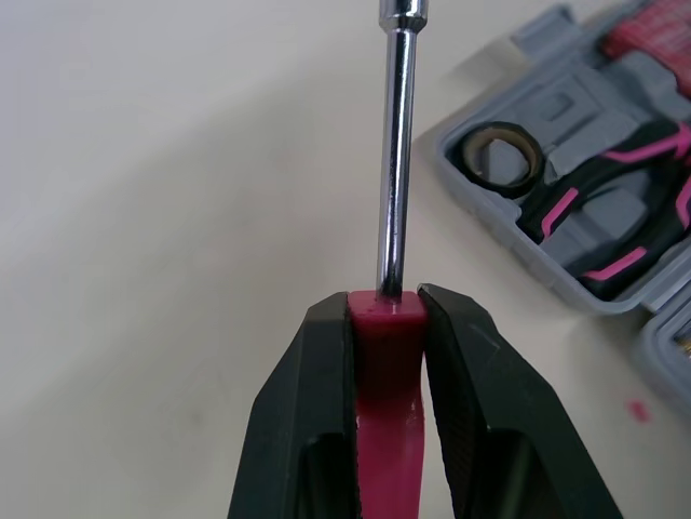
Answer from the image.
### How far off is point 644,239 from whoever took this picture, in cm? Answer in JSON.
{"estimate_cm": 18.9}

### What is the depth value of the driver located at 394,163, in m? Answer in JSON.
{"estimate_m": 0.089}

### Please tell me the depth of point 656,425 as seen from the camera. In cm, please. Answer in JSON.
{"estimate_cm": 17.0}

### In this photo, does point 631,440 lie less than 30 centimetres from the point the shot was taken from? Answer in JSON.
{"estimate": true}

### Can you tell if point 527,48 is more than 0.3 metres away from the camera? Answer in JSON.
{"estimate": false}

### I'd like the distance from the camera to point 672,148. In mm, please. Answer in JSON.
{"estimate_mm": 204}

